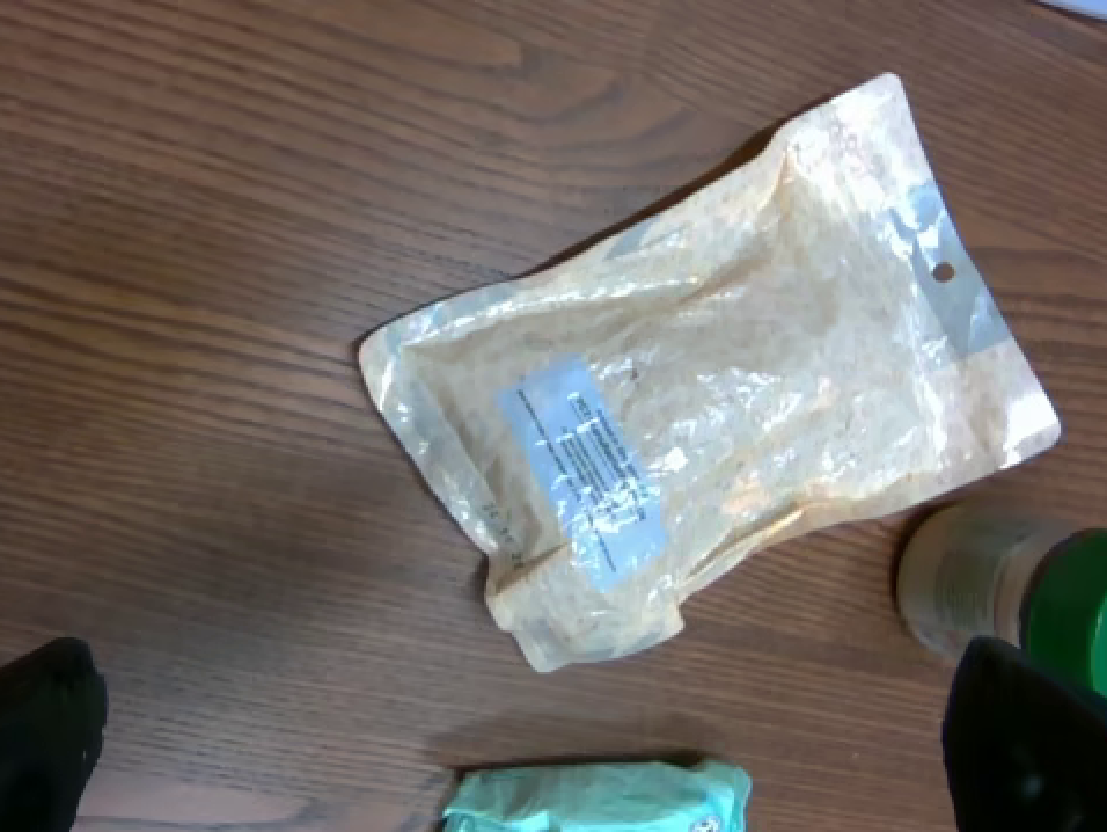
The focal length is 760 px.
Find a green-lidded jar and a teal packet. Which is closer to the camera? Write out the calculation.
Green-lidded jar: at (1094, 594), depth ≈ 24.6 cm
Teal packet: at (642, 798), depth ≈ 27.6 cm
Compare the depths: 24.6 < 27.6
Answer: green-lidded jar
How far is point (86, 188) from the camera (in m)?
0.24
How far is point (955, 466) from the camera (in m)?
0.29
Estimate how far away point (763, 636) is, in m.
0.31
